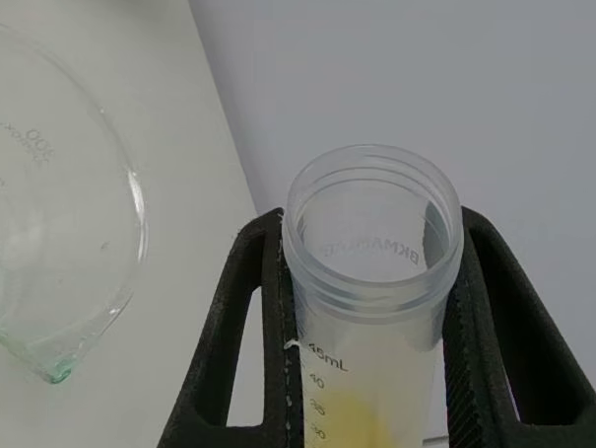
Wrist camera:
Question: Which is farther away in this picture, the surface at column 195, row 415 or the surface at column 588, row 141?
Answer: The surface at column 588, row 141, by depth.

Question: For this image, determine the depth of the surface at column 123, row 199.
Answer: 18.3cm, roughly.

Question: Please compute the straight-line distance between the surface at column 195, row 415 and the surface at column 588, row 141.
Answer: Best guess: 33.2cm.

Question: Depth estimate for the surface at column 530, row 258, please.
Answer: About 37.7cm.

